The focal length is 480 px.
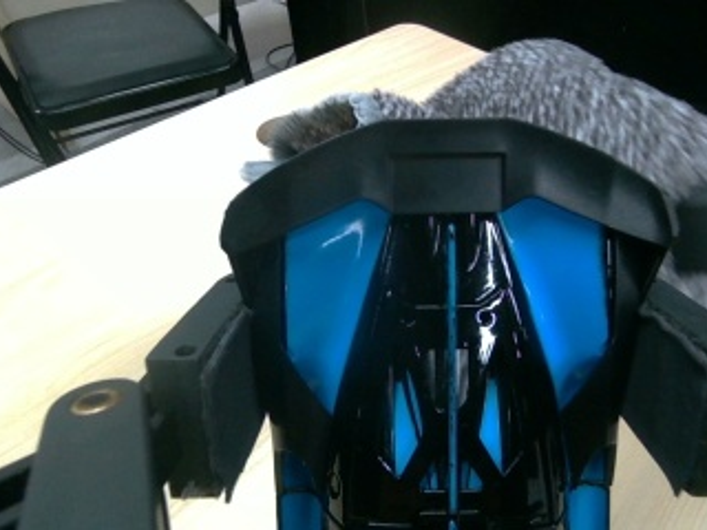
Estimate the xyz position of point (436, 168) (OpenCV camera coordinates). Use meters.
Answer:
(0.012, -0.014, 0.070)

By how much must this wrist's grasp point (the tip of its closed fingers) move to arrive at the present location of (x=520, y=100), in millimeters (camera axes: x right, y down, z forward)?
(23, -48, 2)

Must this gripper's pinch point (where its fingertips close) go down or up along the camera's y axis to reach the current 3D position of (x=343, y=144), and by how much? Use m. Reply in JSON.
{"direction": "up", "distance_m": 0.025}

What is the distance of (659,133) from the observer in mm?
101

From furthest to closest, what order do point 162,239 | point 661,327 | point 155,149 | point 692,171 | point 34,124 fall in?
1. point 34,124
2. point 155,149
3. point 162,239
4. point 692,171
5. point 661,327

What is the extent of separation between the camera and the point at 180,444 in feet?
0.222

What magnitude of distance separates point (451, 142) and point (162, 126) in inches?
15.77

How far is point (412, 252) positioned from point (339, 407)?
0.027 meters

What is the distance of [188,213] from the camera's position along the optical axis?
347 millimetres

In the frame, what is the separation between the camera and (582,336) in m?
0.069

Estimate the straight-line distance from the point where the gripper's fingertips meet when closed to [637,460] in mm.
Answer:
191

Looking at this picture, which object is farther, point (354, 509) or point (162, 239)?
point (162, 239)

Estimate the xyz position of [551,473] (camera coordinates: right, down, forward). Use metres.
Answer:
(0.031, 0.033, 0.072)

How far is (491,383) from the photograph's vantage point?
0.230 ft

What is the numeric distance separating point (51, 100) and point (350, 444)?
3.391 feet

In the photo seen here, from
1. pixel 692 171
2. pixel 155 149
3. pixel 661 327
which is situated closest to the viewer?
pixel 661 327

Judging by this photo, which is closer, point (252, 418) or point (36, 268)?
point (252, 418)

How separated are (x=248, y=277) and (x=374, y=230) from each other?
0.021m

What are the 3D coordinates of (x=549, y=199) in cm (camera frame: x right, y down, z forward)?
(2.9, -1.0, 6.8)

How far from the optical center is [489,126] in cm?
6.8

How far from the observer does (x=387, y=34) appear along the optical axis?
0.537m

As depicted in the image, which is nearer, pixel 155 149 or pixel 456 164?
pixel 456 164

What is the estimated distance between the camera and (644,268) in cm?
7.0

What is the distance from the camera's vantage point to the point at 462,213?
0.234ft

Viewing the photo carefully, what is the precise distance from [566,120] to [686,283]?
0.158ft

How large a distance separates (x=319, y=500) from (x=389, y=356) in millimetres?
26

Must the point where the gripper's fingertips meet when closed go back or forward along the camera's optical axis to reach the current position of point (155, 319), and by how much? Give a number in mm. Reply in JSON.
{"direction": "forward", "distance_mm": 175}
